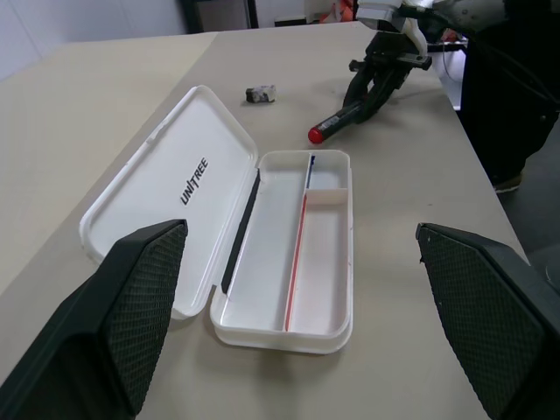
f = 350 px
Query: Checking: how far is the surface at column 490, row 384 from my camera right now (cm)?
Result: around 6.8 cm
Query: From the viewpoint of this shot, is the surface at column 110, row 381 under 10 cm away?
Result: yes
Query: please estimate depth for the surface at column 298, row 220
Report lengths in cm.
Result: around 28.5 cm
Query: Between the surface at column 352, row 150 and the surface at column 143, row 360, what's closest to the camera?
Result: the surface at column 143, row 360
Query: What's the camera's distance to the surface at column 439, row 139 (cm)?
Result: around 35.7 cm
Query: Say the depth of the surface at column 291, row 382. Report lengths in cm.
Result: around 18.6 cm
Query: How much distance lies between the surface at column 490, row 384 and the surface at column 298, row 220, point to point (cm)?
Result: around 22.0 cm
